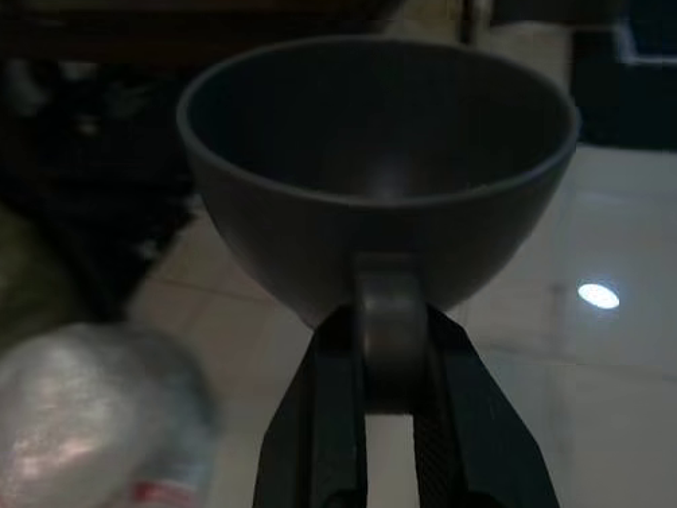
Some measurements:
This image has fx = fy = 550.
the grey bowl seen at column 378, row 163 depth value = 7.3in
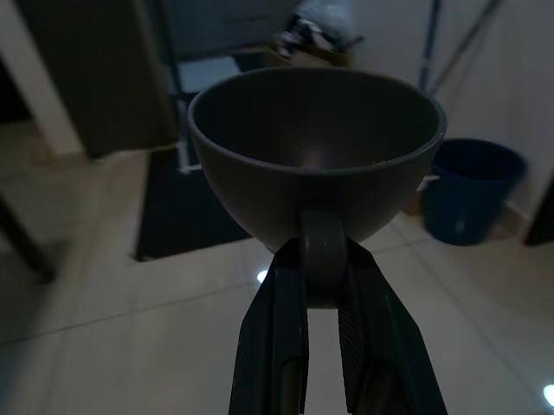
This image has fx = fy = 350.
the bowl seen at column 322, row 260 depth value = 3.2in
